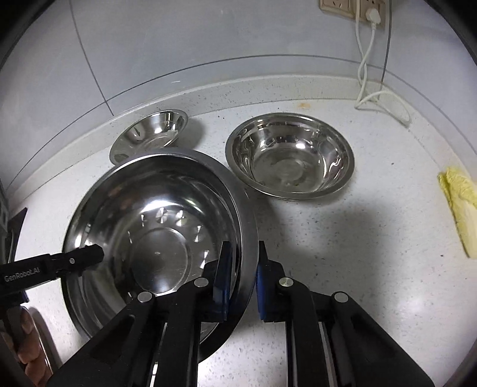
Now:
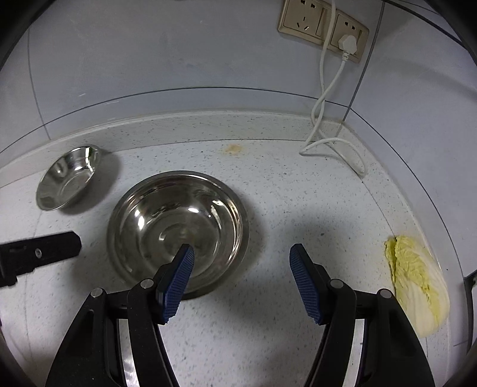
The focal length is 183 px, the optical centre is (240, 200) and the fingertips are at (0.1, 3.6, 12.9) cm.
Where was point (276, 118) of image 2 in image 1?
[330, 80]
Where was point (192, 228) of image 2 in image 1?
[300, 159]
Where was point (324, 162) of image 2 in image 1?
[375, 115]
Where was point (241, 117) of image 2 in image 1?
[304, 79]
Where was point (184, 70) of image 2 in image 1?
[250, 41]
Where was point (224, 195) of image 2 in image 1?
[326, 130]
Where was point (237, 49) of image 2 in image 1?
[291, 23]
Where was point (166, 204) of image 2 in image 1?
[276, 137]
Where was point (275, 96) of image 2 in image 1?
[326, 61]
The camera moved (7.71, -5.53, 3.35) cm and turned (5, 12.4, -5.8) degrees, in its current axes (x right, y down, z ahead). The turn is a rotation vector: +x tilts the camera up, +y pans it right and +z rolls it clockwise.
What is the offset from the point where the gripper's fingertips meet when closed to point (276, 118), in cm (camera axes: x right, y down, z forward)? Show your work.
Match in image 1: (330, 80)
Lens distortion: too large to triangulate
Estimated depth ~ 29.5 cm
Right of the camera ~ 6.3 cm
Down from the camera ~ -14.4 cm
From the fingertips = (right, down, depth) - fingertips = (6.3, -14.4, 29.5) - (0.1, 3.6, 12.9) = (6.2, -18.0, 16.6) cm
Would the fingertips close on that exact spot? no
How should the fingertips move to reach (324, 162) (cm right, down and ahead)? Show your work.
Match in image 1: (375, 115)
Lens distortion: too large to triangulate
Estimated depth ~ 29.9 cm
Right of the camera ~ 15.1 cm
Down from the camera ~ -6.9 cm
From the fingertips = (right, down, depth) - fingertips = (15.1, -6.9, 29.9) - (0.1, 3.6, 12.9) = (15.0, -10.5, 17.0) cm
Would the fingertips close on that exact spot? no
